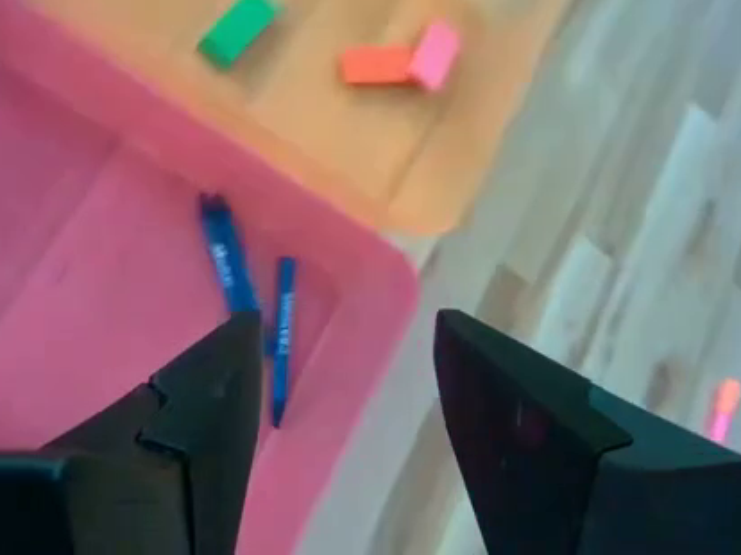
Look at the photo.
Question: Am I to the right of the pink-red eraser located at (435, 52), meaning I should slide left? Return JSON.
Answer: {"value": false}

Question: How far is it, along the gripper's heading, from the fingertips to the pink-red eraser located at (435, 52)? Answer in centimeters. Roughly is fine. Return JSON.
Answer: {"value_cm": 26}

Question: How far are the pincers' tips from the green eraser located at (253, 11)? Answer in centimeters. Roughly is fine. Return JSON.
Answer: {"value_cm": 25}

